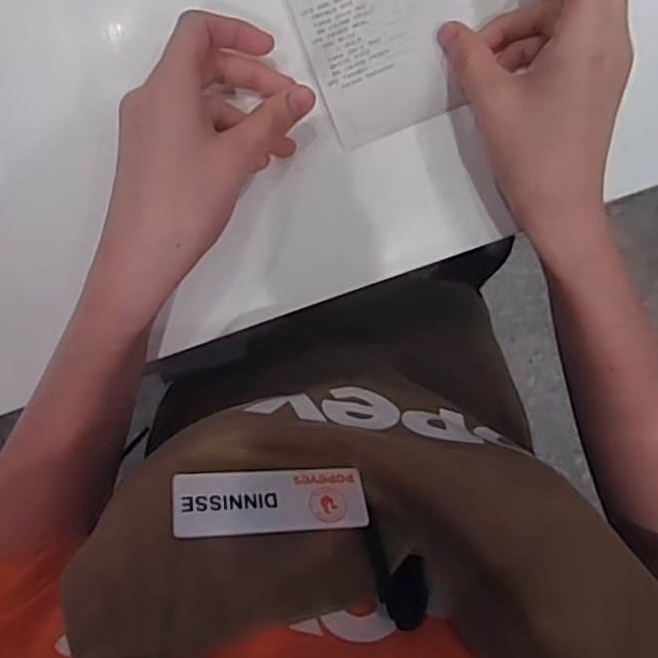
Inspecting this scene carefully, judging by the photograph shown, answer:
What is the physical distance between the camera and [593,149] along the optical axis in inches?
12.10

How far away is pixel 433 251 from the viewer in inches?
14.43

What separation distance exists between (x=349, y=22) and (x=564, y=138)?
0.126 meters

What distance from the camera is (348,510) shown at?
0.860ft

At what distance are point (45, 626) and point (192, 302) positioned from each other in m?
0.185

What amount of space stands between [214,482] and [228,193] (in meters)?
0.124

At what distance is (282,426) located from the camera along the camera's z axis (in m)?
0.275

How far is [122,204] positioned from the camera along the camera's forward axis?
29.1 cm

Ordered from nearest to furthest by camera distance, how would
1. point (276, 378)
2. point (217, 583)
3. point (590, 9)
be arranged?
point (217, 583) → point (590, 9) → point (276, 378)

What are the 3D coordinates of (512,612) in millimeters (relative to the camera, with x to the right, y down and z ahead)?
(62, 95, 230)

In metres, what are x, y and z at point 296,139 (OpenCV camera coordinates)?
(-0.017, -0.102, 0.353)

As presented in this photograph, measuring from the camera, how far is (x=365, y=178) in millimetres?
359

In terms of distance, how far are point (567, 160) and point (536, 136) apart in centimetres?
1.7

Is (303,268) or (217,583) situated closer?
(217,583)

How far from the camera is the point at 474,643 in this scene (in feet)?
0.747

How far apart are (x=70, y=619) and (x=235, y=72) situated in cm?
25.2

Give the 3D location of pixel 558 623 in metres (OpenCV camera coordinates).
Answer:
(0.076, 0.098, 0.227)

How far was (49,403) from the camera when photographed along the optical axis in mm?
317

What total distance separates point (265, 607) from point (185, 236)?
0.490ft

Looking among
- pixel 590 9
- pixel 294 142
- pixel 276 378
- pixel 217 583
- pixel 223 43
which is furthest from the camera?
pixel 276 378

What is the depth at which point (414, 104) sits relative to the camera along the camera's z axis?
13.61 inches

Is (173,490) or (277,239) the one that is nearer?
(173,490)
